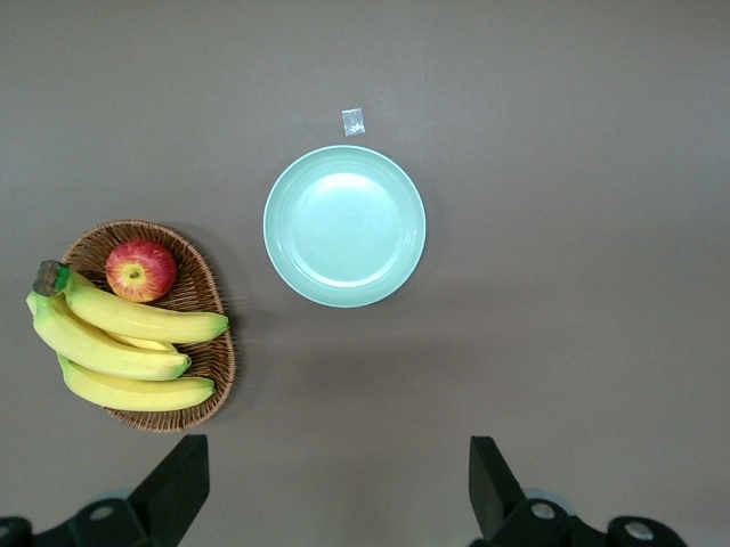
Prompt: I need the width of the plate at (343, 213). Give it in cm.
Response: 19.7 cm.

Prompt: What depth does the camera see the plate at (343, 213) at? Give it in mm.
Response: 554 mm.

